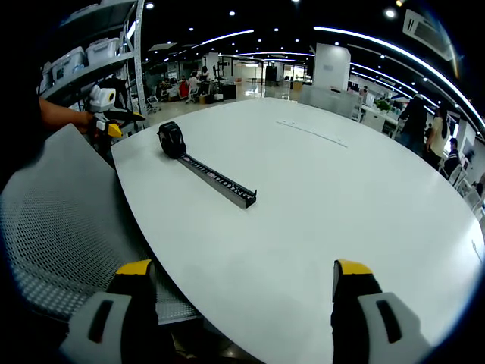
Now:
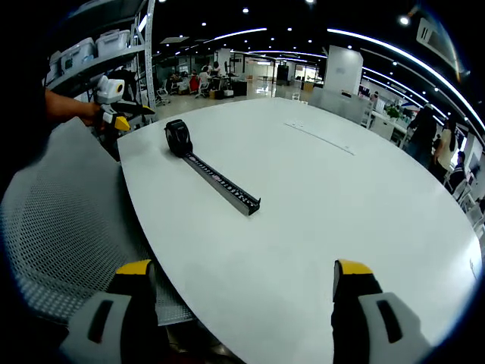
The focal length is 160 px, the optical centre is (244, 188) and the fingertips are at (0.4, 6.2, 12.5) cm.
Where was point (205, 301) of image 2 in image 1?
[206, 301]
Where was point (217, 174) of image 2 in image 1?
[212, 172]
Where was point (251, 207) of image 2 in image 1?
[248, 200]
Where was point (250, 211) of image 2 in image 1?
[247, 203]
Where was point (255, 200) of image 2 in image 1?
[251, 193]
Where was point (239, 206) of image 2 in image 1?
[236, 200]
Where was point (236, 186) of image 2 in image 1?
[231, 181]
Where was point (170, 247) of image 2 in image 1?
[169, 245]
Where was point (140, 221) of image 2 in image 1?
[139, 224]
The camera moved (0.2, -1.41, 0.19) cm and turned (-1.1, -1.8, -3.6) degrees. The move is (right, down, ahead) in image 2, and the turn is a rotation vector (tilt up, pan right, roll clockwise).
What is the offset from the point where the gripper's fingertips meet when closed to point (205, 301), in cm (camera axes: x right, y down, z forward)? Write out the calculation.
In image 1: (206, 301)
Lens distortion: too large to triangulate
Depth ≈ 14.9 cm
Right of the camera ≈ -4.5 cm
Down from the camera ≈ 13.2 cm
Offset = (right, down, depth) − fingertips = (-4.5, 13.2, 14.9) − (0.4, 6.2, 12.5) = (-4.9, 7.0, 2.4) cm
Between the fingers? no
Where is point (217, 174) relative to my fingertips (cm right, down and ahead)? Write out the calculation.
In image 1: (212, 172)
Lens distortion: small
Without the rotation = (212, 172) rotated by (1.1, 1.8, 3.6) degrees = (218, 167)
Shift in y = 167 − 174 = -7 px, too small to triangulate
Depth ≈ 30.8 cm
Right of the camera = (x − centre x) × depth / focal length = (217 − 244) × 30.8 / 160 = -5.2 cm
Down from the camera = (y − centre y) × depth / focal length = (174 − 188) × 30.8 / 160 = -2.7 cm
Offset = (right, down, depth) − fingertips = (-5.2, -2.7, 30.8) − (0.4, 6.2, 12.5) = (-5.6, -8.9, 18.3) cm
Between the fingers? no
